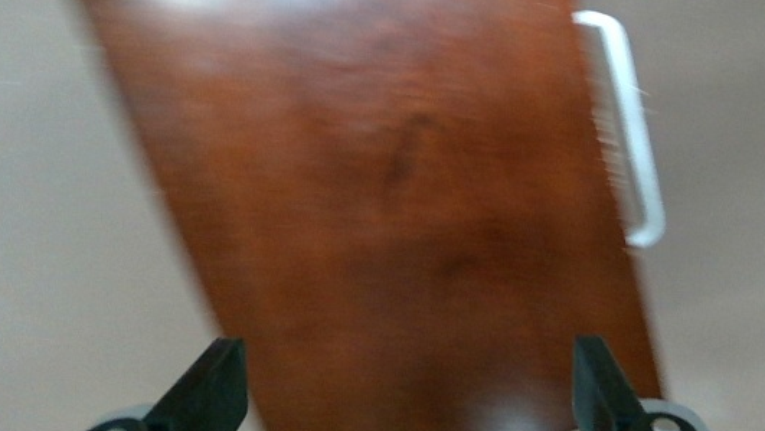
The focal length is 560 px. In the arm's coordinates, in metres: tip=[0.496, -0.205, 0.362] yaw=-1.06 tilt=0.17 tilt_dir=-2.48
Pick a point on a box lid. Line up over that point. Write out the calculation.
Box lid: pixel (383, 169)
Spot straight below the gripper: (419, 187)
Error right in the image ≈ -0.019 m
Error up in the image ≈ 0.011 m
Image right, in the arm's axes = (cos(yaw), sin(yaw)) = (cos(-1.06), sin(-1.06)) = (0.489, -0.872)
Image up, in the arm's axes = (-sin(yaw), cos(yaw)) = (0.872, 0.489)
Move = error right × image right + error up × image up = -0.019 × (0.489, -0.872) + 0.011 × (0.872, 0.489) = (0.000, 0.022) m
Target = tip + move = (0.496, -0.205) + (0.000, 0.022) = (0.496, -0.183) m
Length of the move = √(0.000² + 0.022²) = 0.022 m
Lined up to begin with (within 0.02 m)? 0.022 ≥ 0.02, so no
